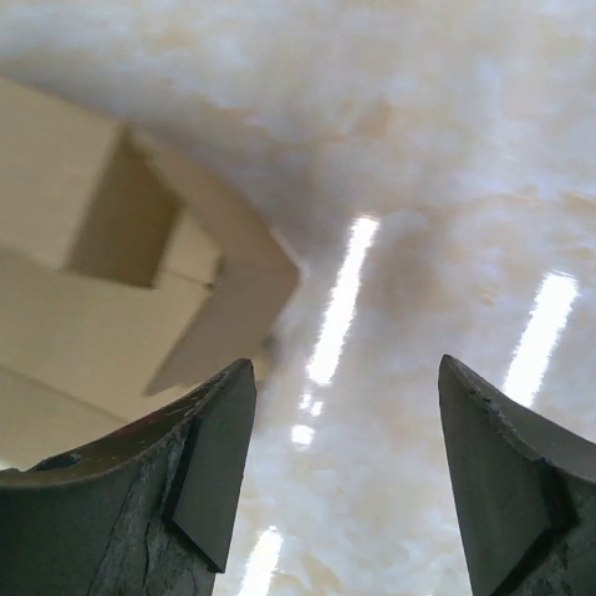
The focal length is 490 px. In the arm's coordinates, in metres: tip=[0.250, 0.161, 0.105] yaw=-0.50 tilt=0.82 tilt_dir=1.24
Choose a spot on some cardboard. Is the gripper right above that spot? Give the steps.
Cardboard: pixel (62, 190)
Where the gripper would land: (384, 330)
Gap right in the picture ~ -0.087 m
Gap up in the picture ~ 0.054 m
Picture right, in the arm's axes = (cos(yaw), sin(yaw)) = (cos(-0.50), sin(-0.50)) = (0.878, -0.479)
Picture up, in the arm's axes = (-sin(yaw), cos(yaw)) = (0.479, 0.878)
Move = gap right * picture right + gap up * picture up = -0.087 * (0.878, -0.479) + 0.054 * (0.479, 0.878) = (-0.051, 0.089) m
Target = tip + move = (0.250, 0.161) + (-0.051, 0.089) = (0.199, 0.250) m
Distance to move = sqrt((-0.051)**2 + 0.089**2) = 0.103 m
Lined up (within 0.02 m)? 0.103 >= 0.02, so no
